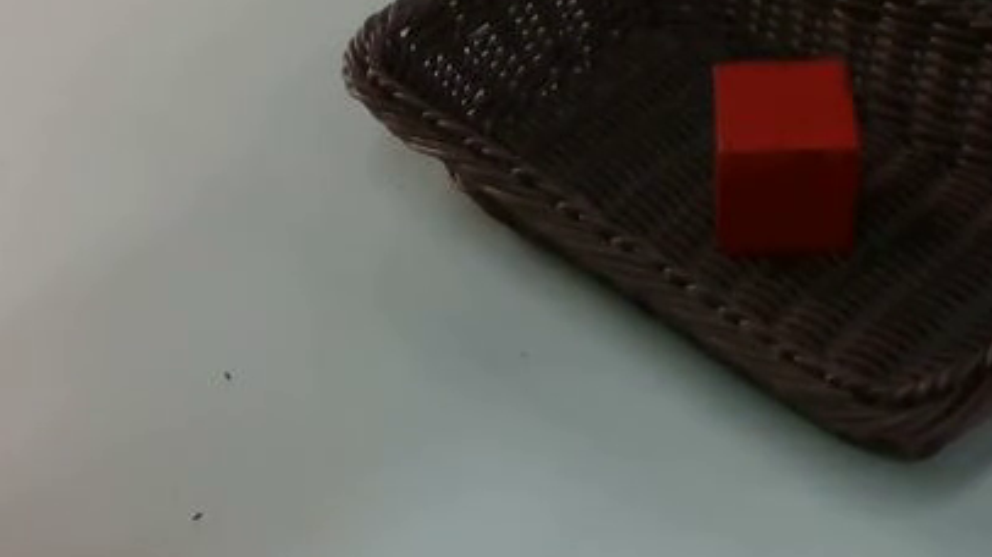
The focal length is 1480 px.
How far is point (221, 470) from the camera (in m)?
0.51
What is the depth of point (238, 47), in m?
0.68
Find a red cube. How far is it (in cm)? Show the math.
Position in the image: (790, 150)
Endpoints: (786, 61), (788, 254)
Size in pixels = √((788 - 786)² + (254 - 61)²) = 193 px
Physical size ≈ 6.9 cm
Depth = focal length × physical size / size in pixels = 1480 × 6.9 / 193 = 52.9 cm
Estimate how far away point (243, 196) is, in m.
0.61
